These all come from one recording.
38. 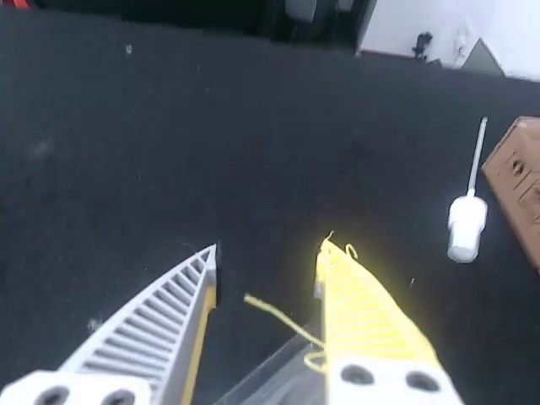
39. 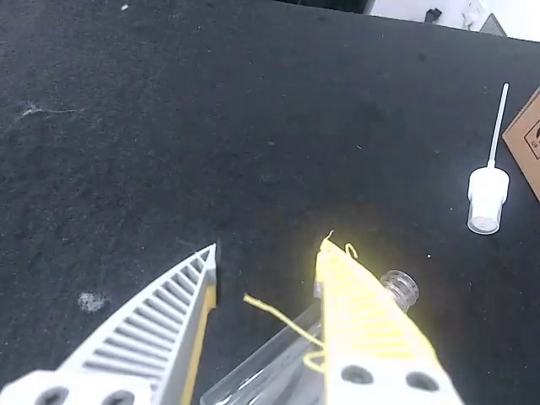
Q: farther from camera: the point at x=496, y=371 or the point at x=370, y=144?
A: point at x=370, y=144
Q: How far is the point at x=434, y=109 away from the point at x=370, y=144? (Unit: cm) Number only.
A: 8.1
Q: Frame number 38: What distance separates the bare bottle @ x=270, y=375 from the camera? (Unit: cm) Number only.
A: 20.3
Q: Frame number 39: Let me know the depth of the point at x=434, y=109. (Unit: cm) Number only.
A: 32.5
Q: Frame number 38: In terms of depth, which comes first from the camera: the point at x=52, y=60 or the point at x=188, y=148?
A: point at x=188, y=148
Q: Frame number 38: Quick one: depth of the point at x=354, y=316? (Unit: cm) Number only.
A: 9.4
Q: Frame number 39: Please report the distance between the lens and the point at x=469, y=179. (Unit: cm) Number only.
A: 27.7
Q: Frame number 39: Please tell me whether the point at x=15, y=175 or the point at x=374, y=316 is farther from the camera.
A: point at x=15, y=175
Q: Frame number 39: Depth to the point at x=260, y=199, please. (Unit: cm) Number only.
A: 24.5
